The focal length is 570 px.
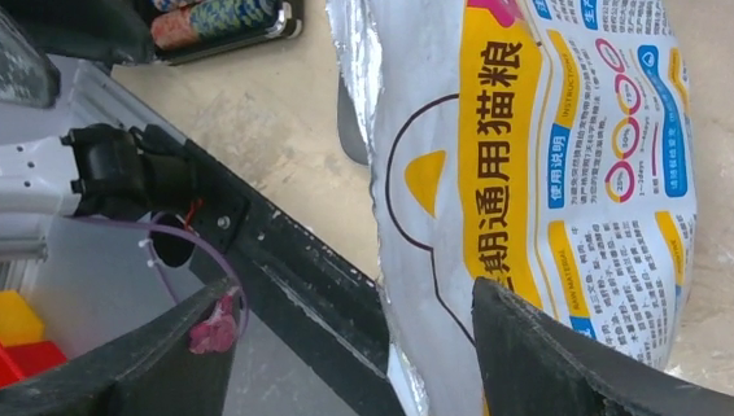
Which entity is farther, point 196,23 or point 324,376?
point 196,23

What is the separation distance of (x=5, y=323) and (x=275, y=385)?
0.494 meters

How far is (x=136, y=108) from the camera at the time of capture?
0.711m

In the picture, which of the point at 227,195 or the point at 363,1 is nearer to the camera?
the point at 363,1

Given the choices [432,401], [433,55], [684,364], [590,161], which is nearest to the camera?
[432,401]

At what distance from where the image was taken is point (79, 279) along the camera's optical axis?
78.3 centimetres

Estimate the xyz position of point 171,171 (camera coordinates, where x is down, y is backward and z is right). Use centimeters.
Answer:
(-3.9, -60.3, -21.0)

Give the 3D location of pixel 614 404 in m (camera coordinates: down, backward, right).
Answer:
(0.025, -0.072, 0.032)

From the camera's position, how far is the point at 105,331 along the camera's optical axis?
74.5 centimetres

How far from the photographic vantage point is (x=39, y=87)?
16.3cm

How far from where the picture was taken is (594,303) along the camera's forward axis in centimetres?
22.4

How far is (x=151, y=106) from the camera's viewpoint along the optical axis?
70.2 centimetres

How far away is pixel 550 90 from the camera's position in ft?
0.697

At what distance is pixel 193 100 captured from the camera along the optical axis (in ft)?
2.144

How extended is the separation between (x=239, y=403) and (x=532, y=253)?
47.3 centimetres

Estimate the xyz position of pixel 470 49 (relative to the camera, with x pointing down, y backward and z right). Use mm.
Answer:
(-55, -196, 36)

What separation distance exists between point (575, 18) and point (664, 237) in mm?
103

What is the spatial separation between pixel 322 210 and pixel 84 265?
42.9cm

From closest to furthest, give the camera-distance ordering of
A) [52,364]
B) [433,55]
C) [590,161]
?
[433,55] → [590,161] → [52,364]

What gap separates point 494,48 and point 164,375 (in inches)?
6.25

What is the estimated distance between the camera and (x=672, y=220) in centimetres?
25.4

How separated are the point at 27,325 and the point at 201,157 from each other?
441 millimetres

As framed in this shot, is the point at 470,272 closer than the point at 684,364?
Yes
